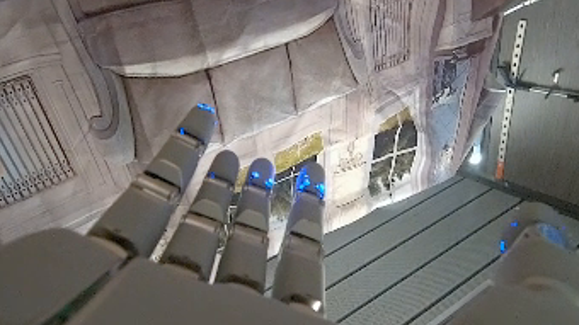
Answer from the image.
[INFO] the spot at pixel 104,99 depth (from camera) (centimeters): 70.3
[INFO] est. distance the spot at pixel 389,176 to the spot at pixel 94,181 (centimeters): 81.7
[INFO] sensor-to-spot at pixel 121,75 distance (centimeters): 67.1
[INFO] camera range to the spot at pixel 479,39 (centimeters): 118.4
[INFO] estimated depth of the spot at pixel 286,116 (centimeters): 85.8
[INFO] straight-line distance the spot at pixel 104,99 to the spot at pixel 121,75 (centimeters): 6.6
[INFO] lens-to-spot at pixel 389,176 distance (centimeters): 118.0
[INFO] depth at the spot at pixel 94,181 (centimeters): 74.6
